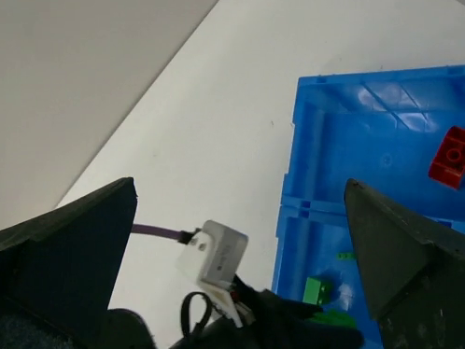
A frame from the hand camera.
Question: If you stood in front of the camera, facing it, which way, right or left, would you turn your head to look straight at the red lego at (x=453, y=161)?
Answer: Left

Question: If the robot exchanged the positions of the green lego at (x=317, y=288) and the red lego at (x=453, y=161), would the red lego at (x=453, y=161) appear on the right or left of the green lego at (x=317, y=288)?
Answer: Left

Question: Want the green lego at (x=317, y=288) farther from the image centre? Push it from which side, right or left?
Answer: Left

